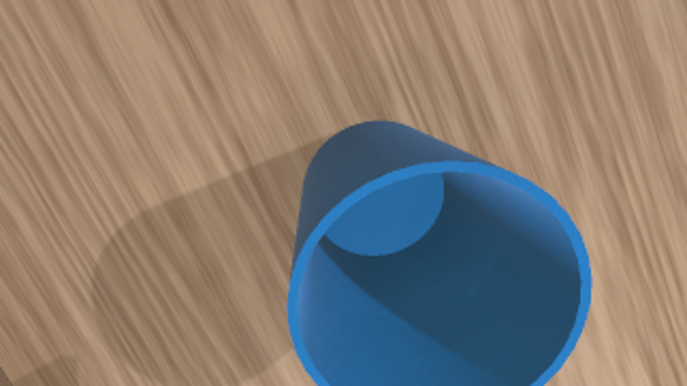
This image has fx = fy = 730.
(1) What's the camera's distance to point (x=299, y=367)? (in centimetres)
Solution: Around 33.1 centimetres.
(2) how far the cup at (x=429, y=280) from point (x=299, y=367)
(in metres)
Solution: My estimate is 0.080 metres.
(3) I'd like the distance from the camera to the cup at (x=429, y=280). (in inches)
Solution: Estimated at 11.4 inches.
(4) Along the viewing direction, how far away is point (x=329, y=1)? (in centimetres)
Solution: Estimated at 27.9 centimetres.
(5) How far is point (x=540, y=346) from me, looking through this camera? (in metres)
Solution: Roughly 0.234 metres from the viewpoint.
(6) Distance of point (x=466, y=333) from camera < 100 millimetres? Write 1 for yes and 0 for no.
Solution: 0
